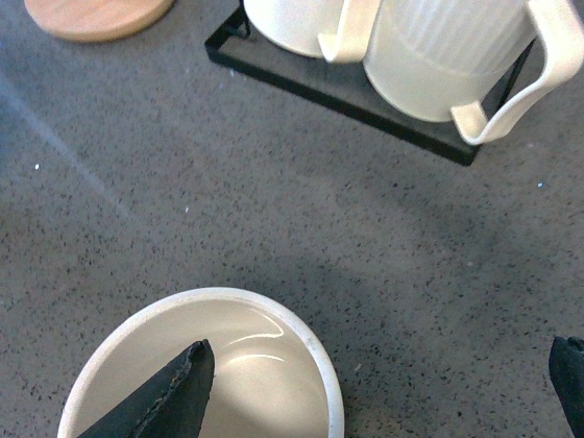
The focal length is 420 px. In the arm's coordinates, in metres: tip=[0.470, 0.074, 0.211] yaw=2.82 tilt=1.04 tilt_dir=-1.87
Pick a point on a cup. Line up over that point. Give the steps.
Cup: pixel (262, 396)
Going straight down, the gripper lands at: (357, 425)
Gap right in the image: about -0.052 m
Gap up in the image: about 0.014 m
Image right, in the arm's axes = (cos(yaw), sin(yaw)) = (cos(2.82), sin(2.82)) = (-0.949, 0.316)
Image up, in the arm's axes = (-sin(yaw), cos(yaw)) = (-0.316, -0.949)
Move = gap right * image right + gap up * image up = -0.052 * (-0.949, 0.316) + 0.014 * (-0.316, -0.949) = (0.045, -0.030) m
New position = tip + move = (0.470, 0.074) + (0.045, -0.030) = (0.515, 0.044) m
Distance to move = sqrt(0.045^2 + (-0.030)^2) = 0.054 m
Already lined up (within 0.02 m)? 0.054 >= 0.02, so no
